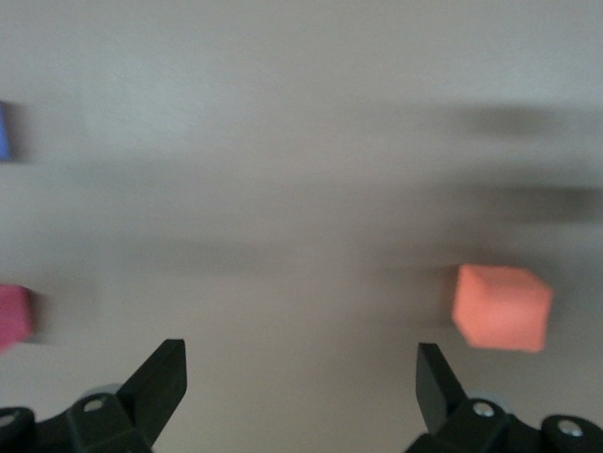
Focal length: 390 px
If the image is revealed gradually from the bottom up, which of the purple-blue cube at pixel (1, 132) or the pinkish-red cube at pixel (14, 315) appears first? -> the pinkish-red cube
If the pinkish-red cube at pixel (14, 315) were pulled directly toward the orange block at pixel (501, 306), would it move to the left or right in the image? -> right
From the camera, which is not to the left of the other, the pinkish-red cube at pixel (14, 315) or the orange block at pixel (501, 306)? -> the orange block
